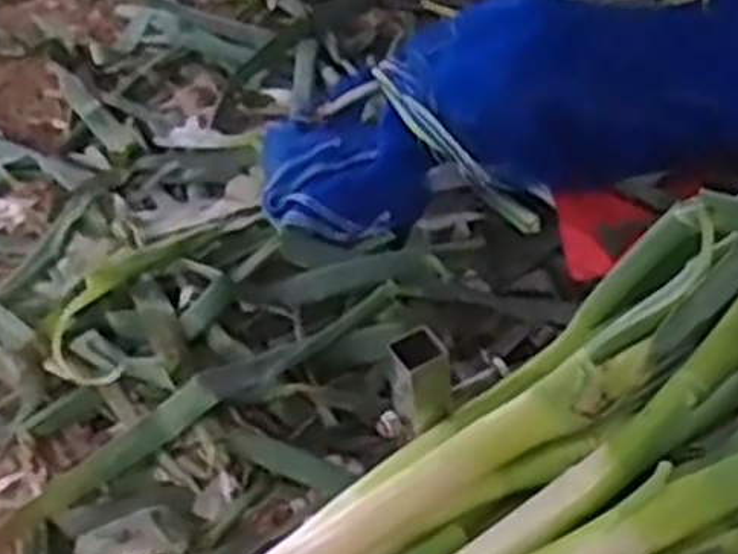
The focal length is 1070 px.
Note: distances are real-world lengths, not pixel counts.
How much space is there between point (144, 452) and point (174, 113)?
0.600 m

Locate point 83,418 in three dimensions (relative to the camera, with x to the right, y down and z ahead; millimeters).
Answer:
(-276, 141, 1102)

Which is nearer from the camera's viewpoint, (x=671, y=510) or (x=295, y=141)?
(x=671, y=510)

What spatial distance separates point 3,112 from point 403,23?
0.571m

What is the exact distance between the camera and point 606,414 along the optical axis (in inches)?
21.87

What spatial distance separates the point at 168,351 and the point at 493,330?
32.9cm

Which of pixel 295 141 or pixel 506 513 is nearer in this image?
pixel 506 513

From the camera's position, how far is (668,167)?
1.265 m

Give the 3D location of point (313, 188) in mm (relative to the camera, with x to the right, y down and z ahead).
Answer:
(-59, -98, 1227)

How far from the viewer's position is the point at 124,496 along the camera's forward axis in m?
1.041

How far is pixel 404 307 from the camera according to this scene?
111.9 cm

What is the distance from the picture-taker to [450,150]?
1246 mm

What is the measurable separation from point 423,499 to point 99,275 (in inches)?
27.47

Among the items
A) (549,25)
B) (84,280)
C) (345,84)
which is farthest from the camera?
(345,84)

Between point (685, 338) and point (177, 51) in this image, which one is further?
point (177, 51)

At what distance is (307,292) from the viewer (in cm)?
114.5

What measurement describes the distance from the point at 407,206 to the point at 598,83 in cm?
29.8

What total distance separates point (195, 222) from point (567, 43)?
1.635 feet

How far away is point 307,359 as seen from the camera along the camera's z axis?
3.637 ft

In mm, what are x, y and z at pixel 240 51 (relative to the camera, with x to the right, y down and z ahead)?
(-179, -322, 1598)

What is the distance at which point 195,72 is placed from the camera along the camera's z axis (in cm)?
157.7

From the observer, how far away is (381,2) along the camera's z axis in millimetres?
1653

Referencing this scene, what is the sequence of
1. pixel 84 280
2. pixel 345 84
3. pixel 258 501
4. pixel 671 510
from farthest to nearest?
pixel 345 84, pixel 84 280, pixel 258 501, pixel 671 510
